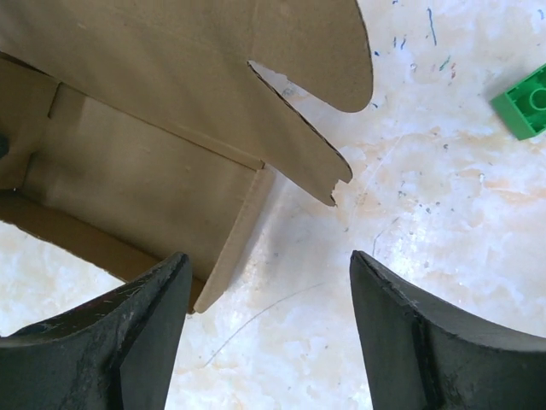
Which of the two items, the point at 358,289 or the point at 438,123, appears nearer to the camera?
the point at 358,289

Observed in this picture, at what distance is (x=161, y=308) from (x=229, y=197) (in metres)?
0.151

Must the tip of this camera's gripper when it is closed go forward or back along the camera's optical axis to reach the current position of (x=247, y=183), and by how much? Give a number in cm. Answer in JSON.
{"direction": "forward", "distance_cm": 10.6}

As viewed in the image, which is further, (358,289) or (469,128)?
(469,128)

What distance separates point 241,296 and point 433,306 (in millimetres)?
184

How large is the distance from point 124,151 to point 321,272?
16.5 cm

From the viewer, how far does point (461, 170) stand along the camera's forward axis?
9.30 inches

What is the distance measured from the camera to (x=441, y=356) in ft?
0.222

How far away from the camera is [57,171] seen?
0.276 metres

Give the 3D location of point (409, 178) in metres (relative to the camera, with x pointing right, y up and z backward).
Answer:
(0.090, 0.017, -0.241)

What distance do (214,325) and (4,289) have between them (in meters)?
0.168

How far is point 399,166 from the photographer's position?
0.242m

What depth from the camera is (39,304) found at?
0.281 metres

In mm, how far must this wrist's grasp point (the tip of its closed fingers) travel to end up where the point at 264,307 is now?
119

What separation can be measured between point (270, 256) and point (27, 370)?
20.6 centimetres

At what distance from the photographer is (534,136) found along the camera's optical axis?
20.9 centimetres

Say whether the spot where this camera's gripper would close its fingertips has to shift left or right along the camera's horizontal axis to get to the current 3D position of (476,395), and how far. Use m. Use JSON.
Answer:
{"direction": "right", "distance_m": 0.033}

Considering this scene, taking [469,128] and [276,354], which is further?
[276,354]

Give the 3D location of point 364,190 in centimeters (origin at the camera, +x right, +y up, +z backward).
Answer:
(6.1, 1.0, -24.5)

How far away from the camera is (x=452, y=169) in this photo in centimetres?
23.7

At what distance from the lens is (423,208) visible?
240 millimetres

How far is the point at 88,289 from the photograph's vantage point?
0.275 m

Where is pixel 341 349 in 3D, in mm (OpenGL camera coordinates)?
(47, -99, -249)

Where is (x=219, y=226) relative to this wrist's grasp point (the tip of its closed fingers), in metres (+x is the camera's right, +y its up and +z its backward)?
(-0.036, 0.006, -0.109)

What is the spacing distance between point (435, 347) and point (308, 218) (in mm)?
181

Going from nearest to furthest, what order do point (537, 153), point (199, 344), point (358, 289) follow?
1. point (358, 289)
2. point (537, 153)
3. point (199, 344)

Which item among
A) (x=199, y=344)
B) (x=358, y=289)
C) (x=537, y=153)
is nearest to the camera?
(x=358, y=289)
